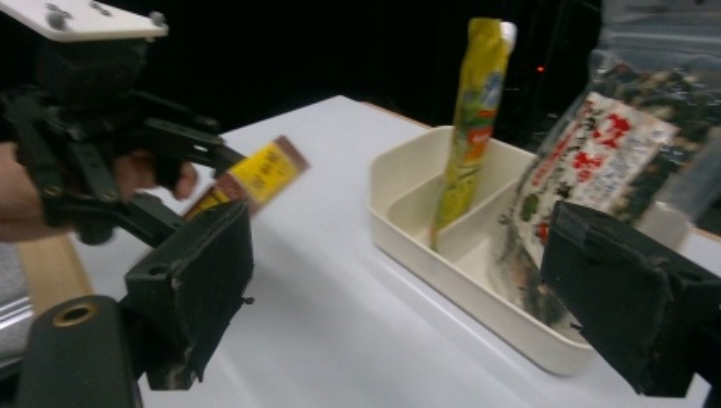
Operator: From where the camera stands, is the tray @ <400, 218> or the bag @ <587, 170> closer?
Robot: The bag
Operator: How much more remote from the camera is the spot at <713, 221> than the pouch @ <471, 109>?
Robot: About 1.067 meters
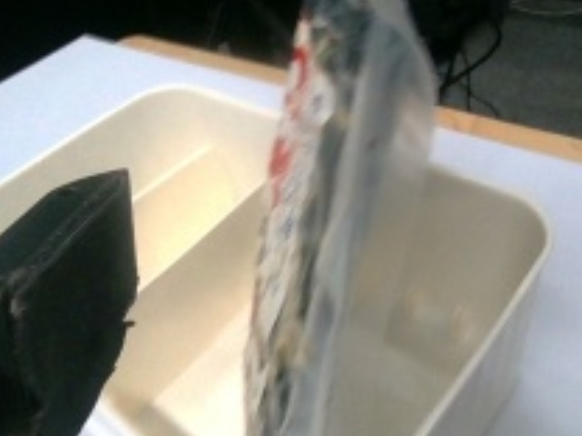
Operator: From where the camera stands, is the tray @ <496, 247> or the bag @ <342, 194> closer?
Robot: The bag
Operator: How much more remote from the camera is the spot at <233, 350> than the spot at <331, 185>?
Robot: About 0.170 meters
